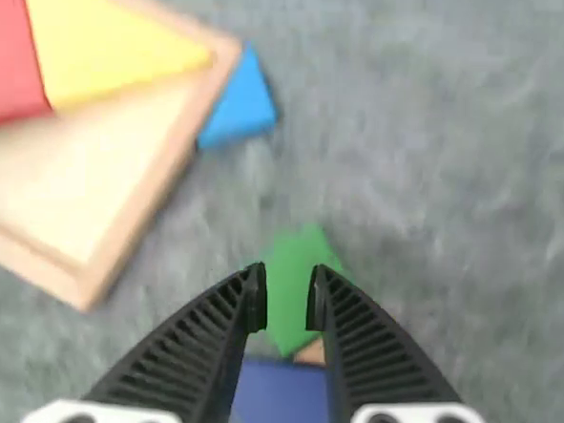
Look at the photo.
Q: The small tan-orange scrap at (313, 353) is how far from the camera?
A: Around 15.8 cm.
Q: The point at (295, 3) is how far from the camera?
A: Around 19.7 cm.
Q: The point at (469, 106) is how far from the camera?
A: Around 18.5 cm.
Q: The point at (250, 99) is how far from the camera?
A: Around 18.1 cm.
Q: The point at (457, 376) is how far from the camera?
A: Around 16.3 cm.
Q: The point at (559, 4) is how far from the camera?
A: Around 19.4 cm.
